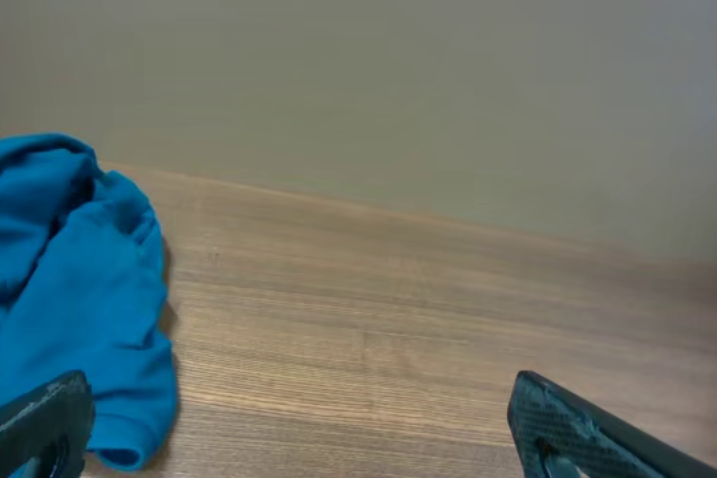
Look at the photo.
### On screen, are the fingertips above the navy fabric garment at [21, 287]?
no

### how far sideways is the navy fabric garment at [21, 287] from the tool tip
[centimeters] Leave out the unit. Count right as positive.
-19.7

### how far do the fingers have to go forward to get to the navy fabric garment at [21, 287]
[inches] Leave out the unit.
7.2

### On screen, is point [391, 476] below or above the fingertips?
below

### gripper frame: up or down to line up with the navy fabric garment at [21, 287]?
down

